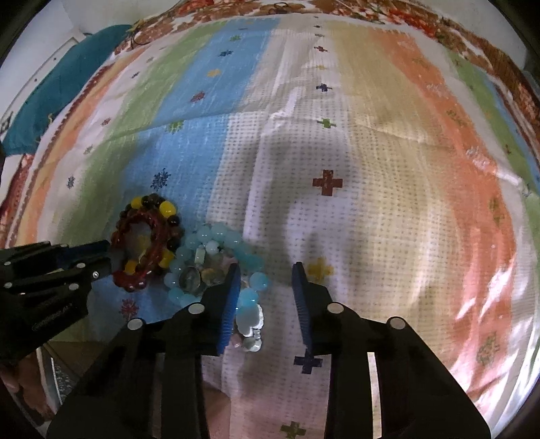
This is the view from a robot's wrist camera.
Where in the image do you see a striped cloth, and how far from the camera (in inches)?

(x=354, y=209), 5.1 inches

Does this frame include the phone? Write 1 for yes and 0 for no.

0

